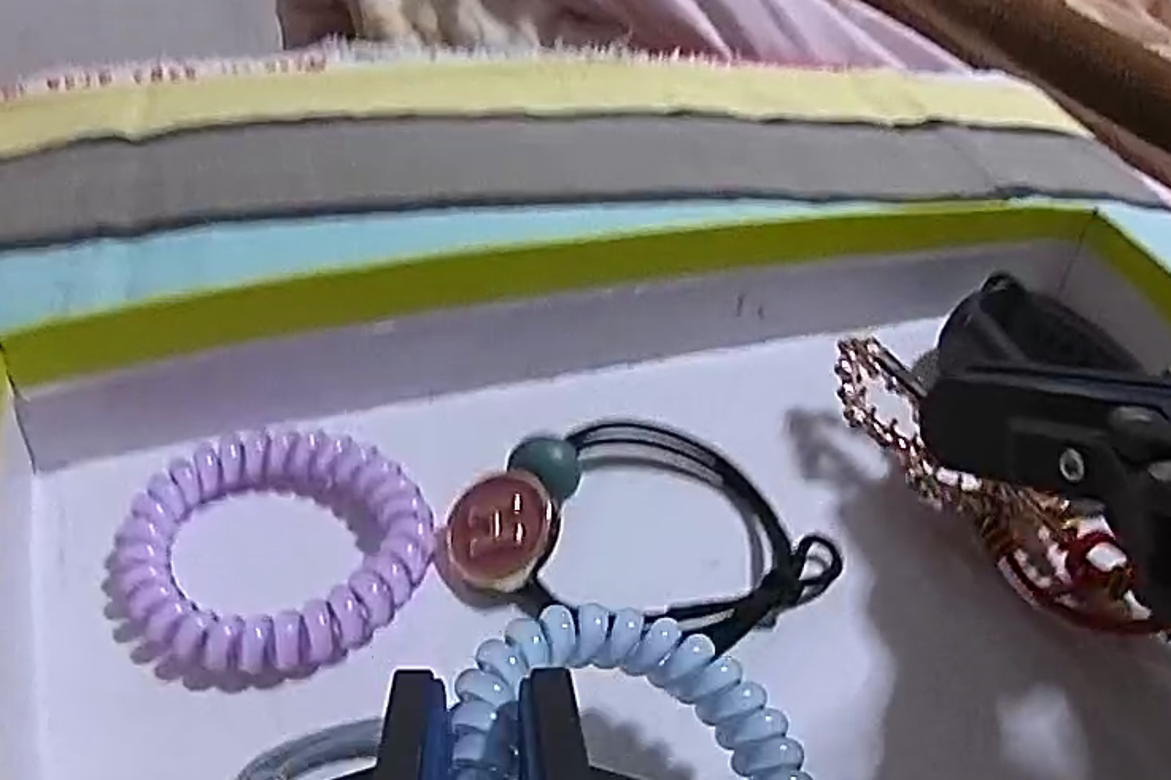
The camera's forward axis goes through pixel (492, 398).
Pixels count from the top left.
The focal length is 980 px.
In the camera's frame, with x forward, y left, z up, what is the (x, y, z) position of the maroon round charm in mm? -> 167, -2, -13
